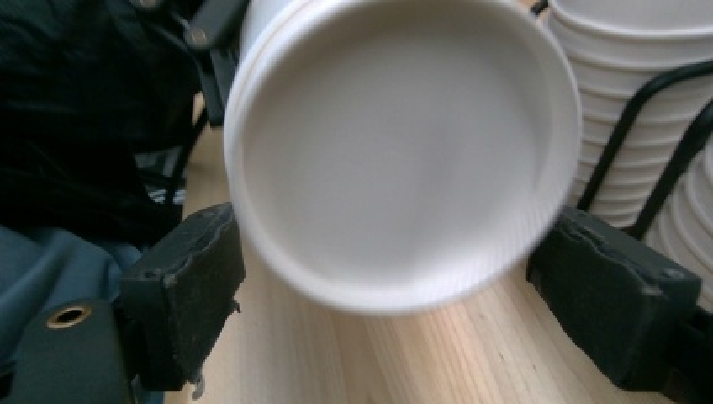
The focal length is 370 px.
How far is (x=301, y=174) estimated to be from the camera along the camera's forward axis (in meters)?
0.07

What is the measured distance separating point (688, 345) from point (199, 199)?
35.1cm

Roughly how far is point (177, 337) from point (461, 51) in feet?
0.23

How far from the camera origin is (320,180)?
72 mm

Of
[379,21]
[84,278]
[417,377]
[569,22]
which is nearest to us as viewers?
[379,21]

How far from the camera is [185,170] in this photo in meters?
0.38

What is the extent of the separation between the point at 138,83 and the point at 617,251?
318 millimetres

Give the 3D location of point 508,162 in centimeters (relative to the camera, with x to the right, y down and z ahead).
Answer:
(3.1, -0.8, 7.3)

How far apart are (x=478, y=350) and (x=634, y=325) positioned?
0.16m

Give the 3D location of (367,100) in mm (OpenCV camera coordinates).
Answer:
(2, -19, 68)

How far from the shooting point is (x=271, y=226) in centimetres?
7.3

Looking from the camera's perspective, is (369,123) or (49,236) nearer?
(369,123)

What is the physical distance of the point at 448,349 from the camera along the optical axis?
21.6 centimetres

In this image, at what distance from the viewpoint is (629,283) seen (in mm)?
64

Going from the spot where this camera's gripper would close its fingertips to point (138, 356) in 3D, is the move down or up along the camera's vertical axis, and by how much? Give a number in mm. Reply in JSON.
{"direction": "down", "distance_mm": 20}

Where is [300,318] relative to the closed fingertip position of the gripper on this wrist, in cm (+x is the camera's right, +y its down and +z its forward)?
(-4.6, 7.3, 13.5)

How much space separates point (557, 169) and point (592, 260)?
0.77 inches

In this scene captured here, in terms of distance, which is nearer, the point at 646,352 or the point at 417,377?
the point at 646,352

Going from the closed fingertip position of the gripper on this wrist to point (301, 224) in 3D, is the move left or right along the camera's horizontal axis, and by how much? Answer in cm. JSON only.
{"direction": "left", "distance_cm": 2.0}

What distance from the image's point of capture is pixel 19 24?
0.25 m

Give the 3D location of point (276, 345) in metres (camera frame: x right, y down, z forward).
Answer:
(-0.052, 0.094, 0.238)

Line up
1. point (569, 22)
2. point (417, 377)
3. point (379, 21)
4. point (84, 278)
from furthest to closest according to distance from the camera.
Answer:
point (84, 278) > point (417, 377) > point (569, 22) > point (379, 21)

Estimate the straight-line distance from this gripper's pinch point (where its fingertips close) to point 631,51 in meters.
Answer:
0.13

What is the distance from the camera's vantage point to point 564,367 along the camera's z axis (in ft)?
0.65

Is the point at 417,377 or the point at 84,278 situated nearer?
the point at 417,377

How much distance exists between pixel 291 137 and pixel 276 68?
0.01 m

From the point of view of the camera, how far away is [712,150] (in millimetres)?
138
